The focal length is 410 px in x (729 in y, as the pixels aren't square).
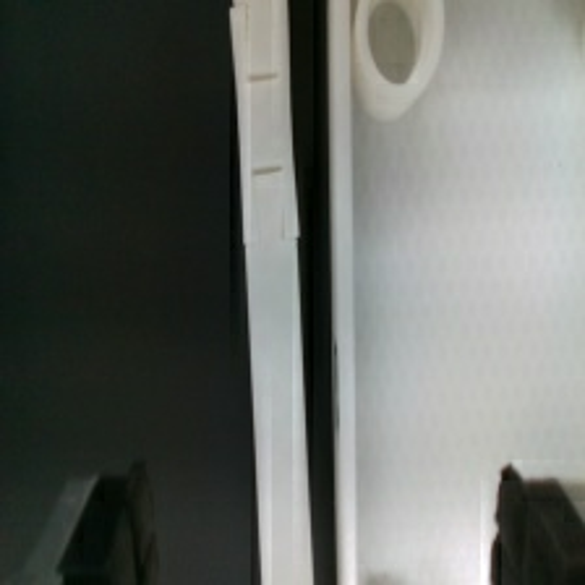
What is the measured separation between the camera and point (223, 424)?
0.188 meters

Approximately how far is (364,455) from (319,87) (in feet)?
0.311

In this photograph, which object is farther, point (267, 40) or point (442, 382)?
point (442, 382)

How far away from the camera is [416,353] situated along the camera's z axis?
186 mm

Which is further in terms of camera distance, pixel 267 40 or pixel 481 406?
pixel 481 406

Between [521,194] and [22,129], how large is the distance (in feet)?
0.730

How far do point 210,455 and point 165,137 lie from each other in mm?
83

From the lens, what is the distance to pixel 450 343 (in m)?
0.186

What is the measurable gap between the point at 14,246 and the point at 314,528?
6.06 inches

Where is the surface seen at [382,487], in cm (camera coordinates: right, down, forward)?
(3.9, 5.1, 18.7)

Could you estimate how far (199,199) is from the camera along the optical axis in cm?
18.5

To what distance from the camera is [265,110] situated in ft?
0.515

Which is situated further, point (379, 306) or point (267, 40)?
point (379, 306)

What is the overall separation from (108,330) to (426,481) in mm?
150

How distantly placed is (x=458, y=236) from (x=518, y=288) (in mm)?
30

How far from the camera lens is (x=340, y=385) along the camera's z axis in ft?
0.558

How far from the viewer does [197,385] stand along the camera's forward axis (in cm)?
18.8

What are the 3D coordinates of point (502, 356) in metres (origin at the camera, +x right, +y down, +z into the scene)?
(0.092, 0.017, 0.186)

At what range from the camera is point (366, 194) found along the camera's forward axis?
7.21 inches

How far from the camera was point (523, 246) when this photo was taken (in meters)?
0.184

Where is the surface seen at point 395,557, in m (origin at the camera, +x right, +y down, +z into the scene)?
(0.045, 0.069, 0.188)
